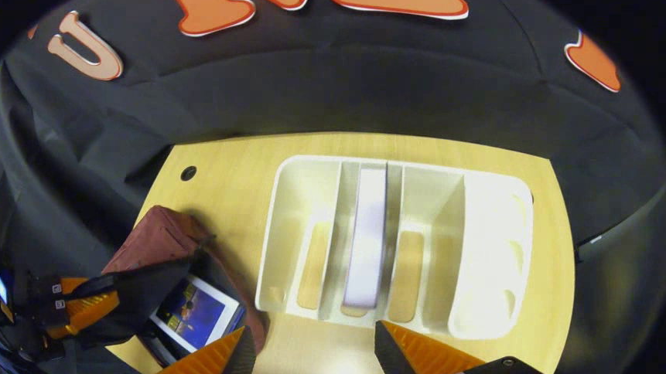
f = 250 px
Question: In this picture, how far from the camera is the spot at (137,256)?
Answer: around 15.7 in

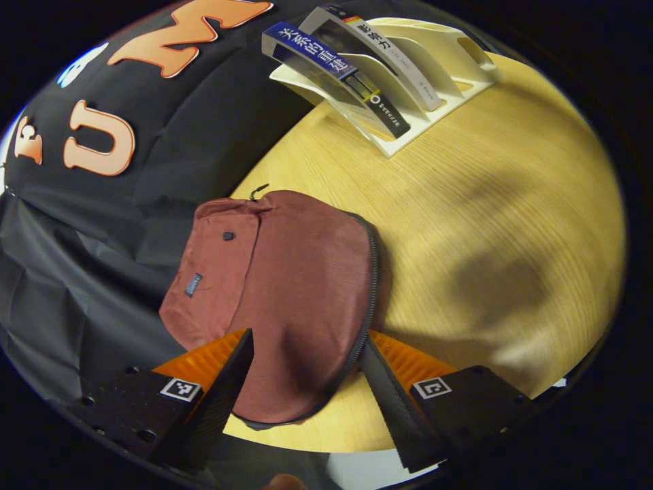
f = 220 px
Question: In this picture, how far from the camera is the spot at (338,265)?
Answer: around 7.2 in

